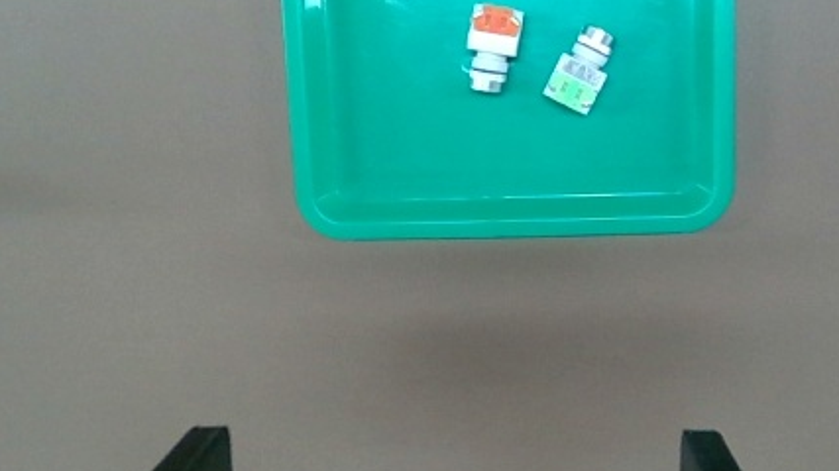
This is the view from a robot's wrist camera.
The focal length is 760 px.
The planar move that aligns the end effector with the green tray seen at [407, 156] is 6.9 centimeters left and 2.7 centimeters up.
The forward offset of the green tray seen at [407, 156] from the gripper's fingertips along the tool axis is 44.0 centimeters.
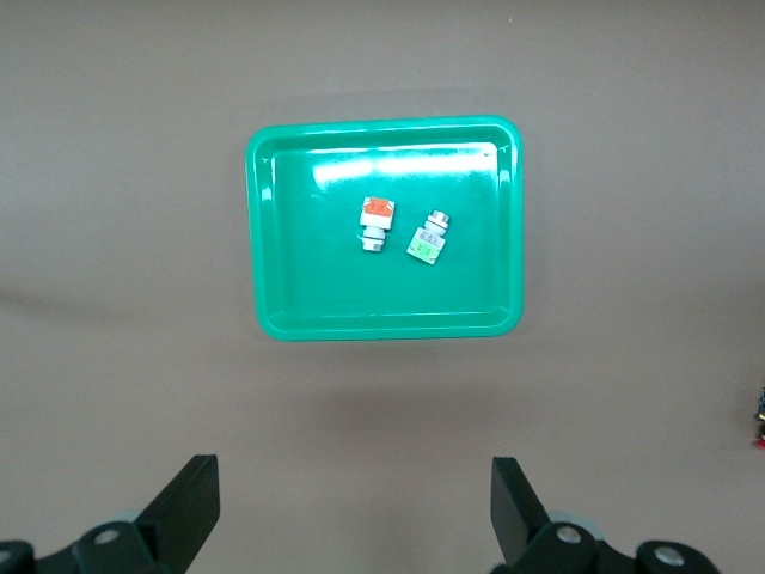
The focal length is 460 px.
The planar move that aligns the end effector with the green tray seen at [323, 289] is 7.2 centimeters left and 2.7 centimeters up.
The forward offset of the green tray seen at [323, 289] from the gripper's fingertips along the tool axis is 44.0 centimeters.
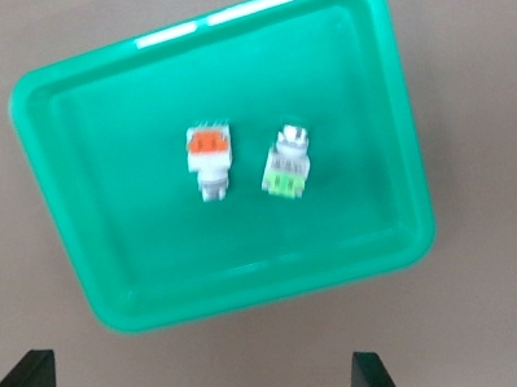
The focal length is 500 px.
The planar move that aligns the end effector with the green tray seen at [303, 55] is 6.8 centimeters right and 14.1 centimeters up.
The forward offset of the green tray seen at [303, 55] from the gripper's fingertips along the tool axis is 28.5 centimeters.
